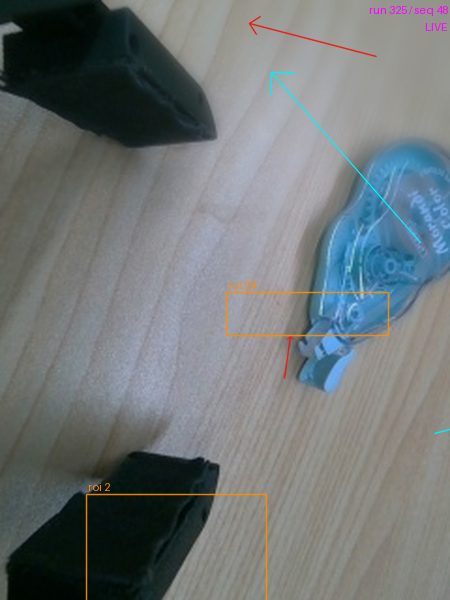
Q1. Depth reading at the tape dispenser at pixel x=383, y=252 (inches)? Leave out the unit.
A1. 5.2

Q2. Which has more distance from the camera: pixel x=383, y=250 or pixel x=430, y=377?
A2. pixel x=430, y=377

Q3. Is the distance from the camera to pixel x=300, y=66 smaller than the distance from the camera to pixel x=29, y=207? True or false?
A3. false

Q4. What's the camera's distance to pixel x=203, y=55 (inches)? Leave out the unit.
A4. 4.2

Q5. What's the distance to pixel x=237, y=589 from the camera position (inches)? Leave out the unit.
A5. 4.9

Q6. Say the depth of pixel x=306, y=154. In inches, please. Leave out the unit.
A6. 5.0

